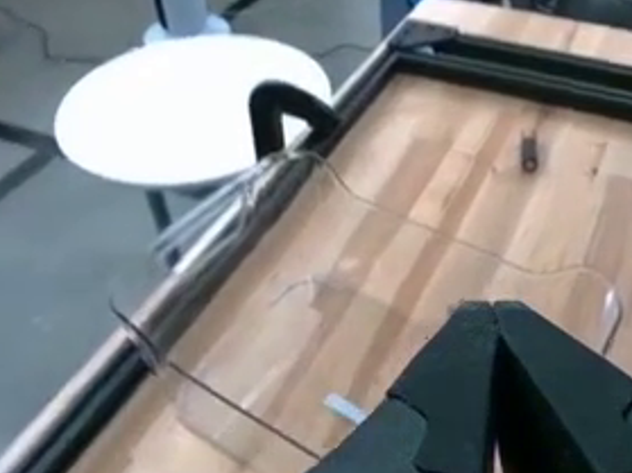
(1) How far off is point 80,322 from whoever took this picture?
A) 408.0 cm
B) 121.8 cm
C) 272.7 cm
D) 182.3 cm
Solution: D
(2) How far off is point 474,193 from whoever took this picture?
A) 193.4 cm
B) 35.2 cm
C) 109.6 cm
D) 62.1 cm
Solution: D
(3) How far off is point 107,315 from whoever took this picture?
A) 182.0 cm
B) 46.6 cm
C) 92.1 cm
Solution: A
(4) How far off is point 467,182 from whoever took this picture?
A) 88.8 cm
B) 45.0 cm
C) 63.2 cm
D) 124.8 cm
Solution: C
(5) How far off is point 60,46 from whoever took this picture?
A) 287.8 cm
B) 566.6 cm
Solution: A
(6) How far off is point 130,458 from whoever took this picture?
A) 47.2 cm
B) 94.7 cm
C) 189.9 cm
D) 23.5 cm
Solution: A
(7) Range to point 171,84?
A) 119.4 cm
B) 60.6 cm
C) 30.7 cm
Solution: A
